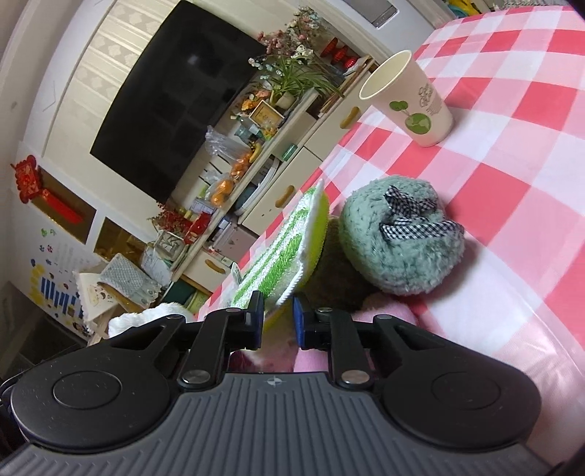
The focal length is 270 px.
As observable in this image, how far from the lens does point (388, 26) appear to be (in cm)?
92.7

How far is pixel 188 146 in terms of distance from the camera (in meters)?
1.526

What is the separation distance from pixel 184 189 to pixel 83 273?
93.5cm

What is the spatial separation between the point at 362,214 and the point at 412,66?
14.7 cm

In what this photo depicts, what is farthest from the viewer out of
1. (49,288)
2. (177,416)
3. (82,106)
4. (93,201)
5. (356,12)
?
(49,288)

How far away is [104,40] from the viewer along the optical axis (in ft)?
3.896

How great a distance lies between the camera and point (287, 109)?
4.437 ft

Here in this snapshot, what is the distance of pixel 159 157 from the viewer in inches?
60.90

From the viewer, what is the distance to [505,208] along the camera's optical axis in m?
0.130

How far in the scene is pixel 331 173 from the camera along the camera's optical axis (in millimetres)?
419

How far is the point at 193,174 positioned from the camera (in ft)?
5.429

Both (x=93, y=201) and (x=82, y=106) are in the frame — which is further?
(x=93, y=201)

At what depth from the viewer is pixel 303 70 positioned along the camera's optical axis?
1.245 m

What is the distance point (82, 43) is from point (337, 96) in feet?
5.759

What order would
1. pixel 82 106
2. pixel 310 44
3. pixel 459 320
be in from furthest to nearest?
pixel 82 106 > pixel 310 44 > pixel 459 320

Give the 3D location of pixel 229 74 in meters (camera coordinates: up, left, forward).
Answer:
(0.886, 0.269, 1.347)

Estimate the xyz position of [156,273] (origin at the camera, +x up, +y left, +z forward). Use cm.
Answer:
(-32.0, 89.8, 186.4)

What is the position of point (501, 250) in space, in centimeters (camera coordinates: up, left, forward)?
(-1.3, -13.5, 12.1)

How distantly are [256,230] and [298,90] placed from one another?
79.9 cm

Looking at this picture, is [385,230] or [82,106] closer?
[385,230]

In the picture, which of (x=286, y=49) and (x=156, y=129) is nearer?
(x=286, y=49)

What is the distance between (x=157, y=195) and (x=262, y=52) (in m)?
1.110

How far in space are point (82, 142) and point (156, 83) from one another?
737 mm
